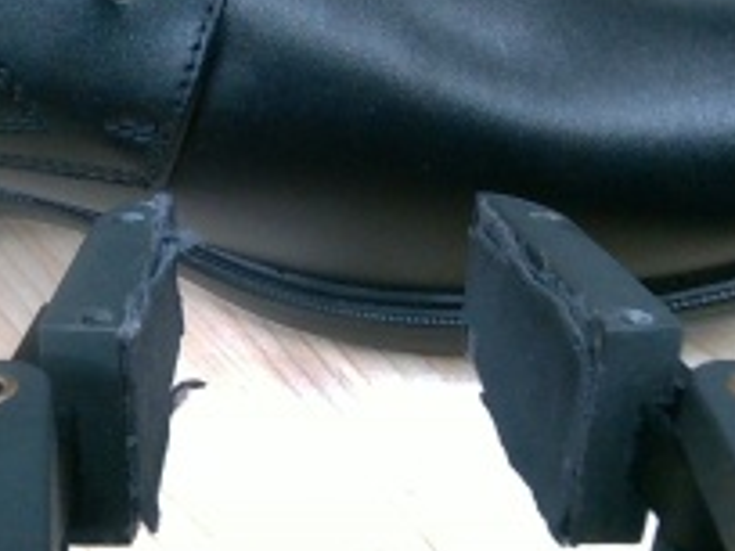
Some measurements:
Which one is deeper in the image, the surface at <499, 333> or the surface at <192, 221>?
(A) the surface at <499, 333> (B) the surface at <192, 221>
(B) the surface at <192, 221>
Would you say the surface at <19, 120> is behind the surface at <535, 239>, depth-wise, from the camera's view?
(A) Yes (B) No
(A) Yes
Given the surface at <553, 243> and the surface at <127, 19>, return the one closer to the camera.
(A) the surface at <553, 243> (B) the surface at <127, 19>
(A) the surface at <553, 243>
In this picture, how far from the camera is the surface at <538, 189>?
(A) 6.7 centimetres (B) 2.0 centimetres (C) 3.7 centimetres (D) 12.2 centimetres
(D) 12.2 centimetres
